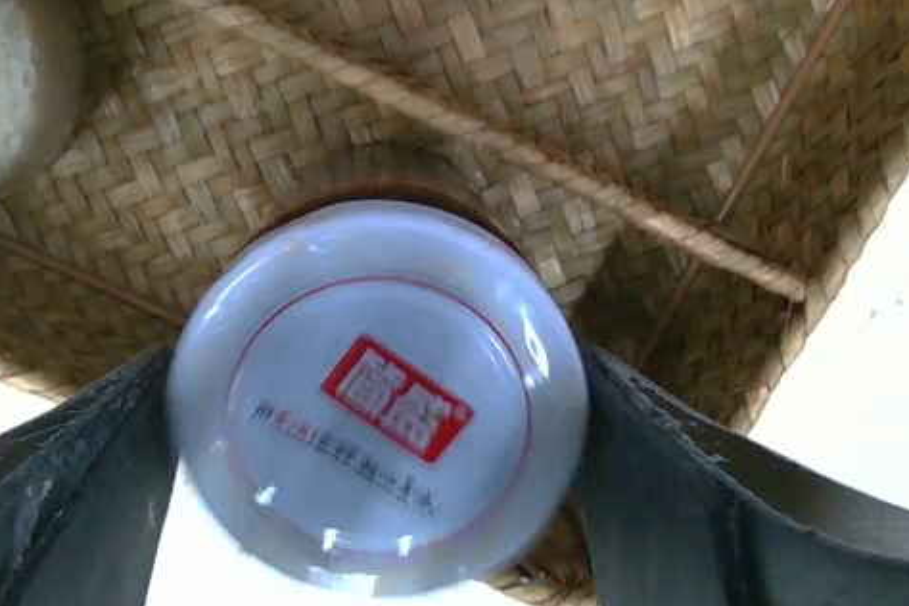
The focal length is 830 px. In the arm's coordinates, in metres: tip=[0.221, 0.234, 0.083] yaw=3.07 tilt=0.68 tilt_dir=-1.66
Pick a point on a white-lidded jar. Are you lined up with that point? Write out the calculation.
White-lidded jar: pixel (382, 394)
Spot straight below the gripper: (375, 361)
Gap right in the image ≈ 0.000 m
Gap up in the image ≈ 0.007 m (measured in the arm's xy plane; from this camera angle, the point appears below the landing spot)
Image right, in the arm's axes = (cos(yaw), sin(yaw)) = (cos(3.07), sin(3.07)) = (-0.997, 0.072)
Image up, in the arm's axes = (-sin(yaw), cos(yaw)) = (-0.072, -0.997)
Move = gap right * image right + gap up * image up = 0.000 * (-0.997, 0.072) + 0.007 * (-0.072, -0.997) = (-0.001, -0.007) m
Goal = tip + move = (0.221, 0.234) + (-0.001, -0.007) = (0.220, 0.227) m
Length of the move = sqrt((-0.001)^2 + (-0.007)^2) = 0.007 m
Lined up (within 0.02 m)? 0.007 < 0.02, so yes
